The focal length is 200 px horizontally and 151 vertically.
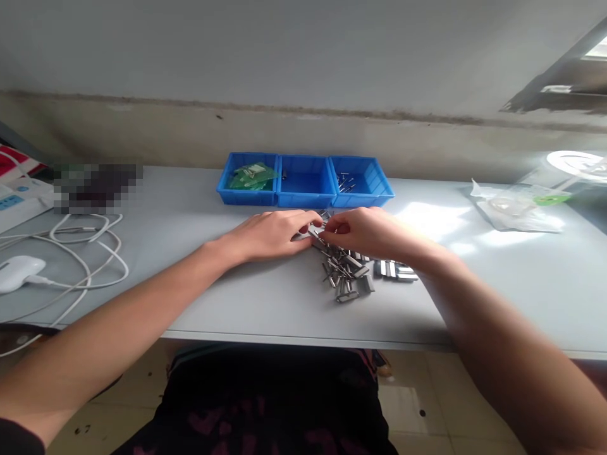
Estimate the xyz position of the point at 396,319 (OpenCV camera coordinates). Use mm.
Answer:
(114, 153, 270)

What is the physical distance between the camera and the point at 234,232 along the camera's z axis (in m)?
0.253

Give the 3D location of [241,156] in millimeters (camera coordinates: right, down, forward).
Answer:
(-124, -188, 381)

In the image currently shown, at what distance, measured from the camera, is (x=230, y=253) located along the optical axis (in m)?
0.221

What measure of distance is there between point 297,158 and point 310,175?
5.0 cm

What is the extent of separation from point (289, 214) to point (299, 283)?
0.124 m

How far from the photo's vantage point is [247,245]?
0.758 feet

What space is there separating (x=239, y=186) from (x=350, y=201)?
194 mm

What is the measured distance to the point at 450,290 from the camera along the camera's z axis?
214 millimetres

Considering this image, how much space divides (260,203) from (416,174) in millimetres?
411

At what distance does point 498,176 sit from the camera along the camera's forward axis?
54.3 cm

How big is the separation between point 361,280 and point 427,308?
0.092 meters

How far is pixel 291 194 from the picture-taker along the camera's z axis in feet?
1.049

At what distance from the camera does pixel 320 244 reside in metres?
0.315

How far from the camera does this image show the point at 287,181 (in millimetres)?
410

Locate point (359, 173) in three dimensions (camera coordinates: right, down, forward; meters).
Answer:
(0.118, -0.155, 0.446)

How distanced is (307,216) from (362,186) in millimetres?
212

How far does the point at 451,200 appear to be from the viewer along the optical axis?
559mm
